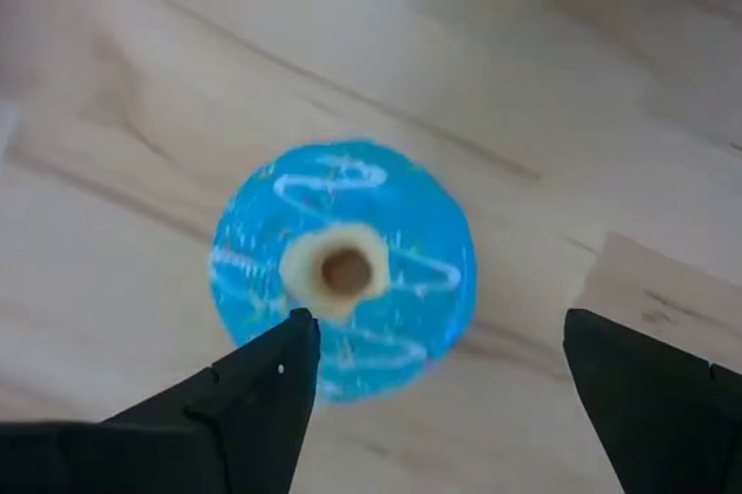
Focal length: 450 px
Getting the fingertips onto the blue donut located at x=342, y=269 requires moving 29 millimeters to the left, 1 millimeter up and 34 millimeters forward.
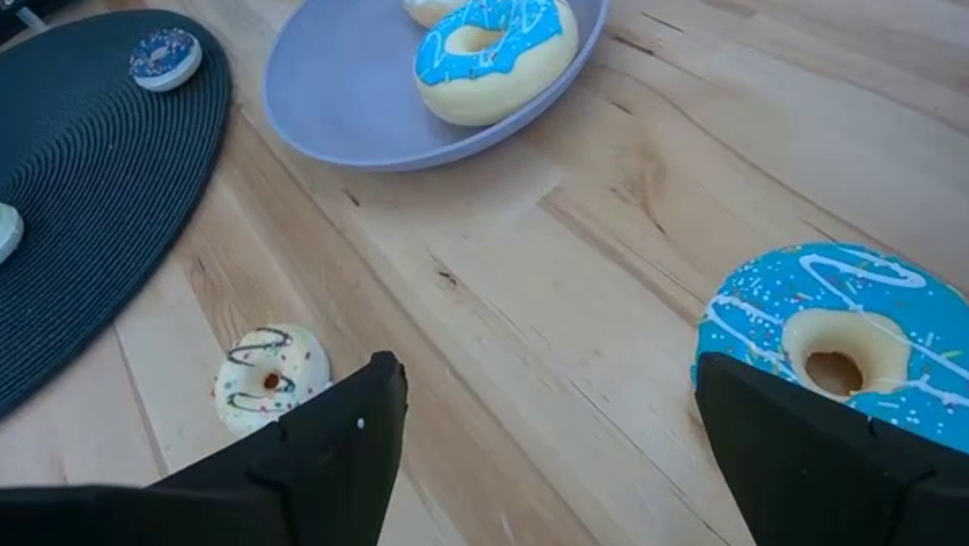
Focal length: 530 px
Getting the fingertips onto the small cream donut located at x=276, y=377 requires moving 104 millimeters to the left, 56 millimeters down and 94 millimeters forward.
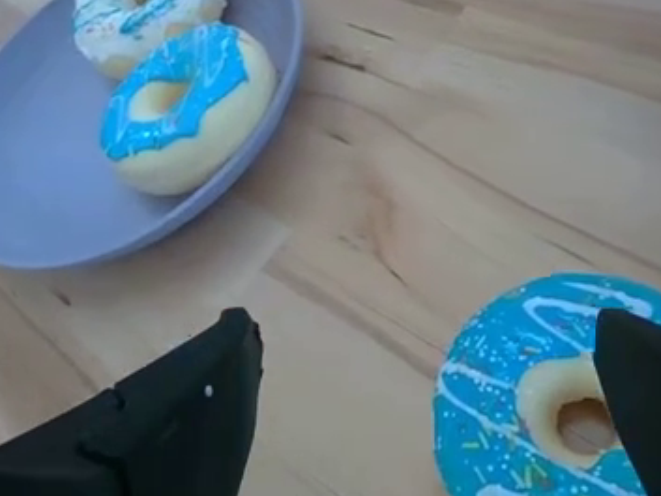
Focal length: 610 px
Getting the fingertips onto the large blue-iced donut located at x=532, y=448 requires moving 30 millimeters to the right, 50 millimeters down and 29 millimeters forward.
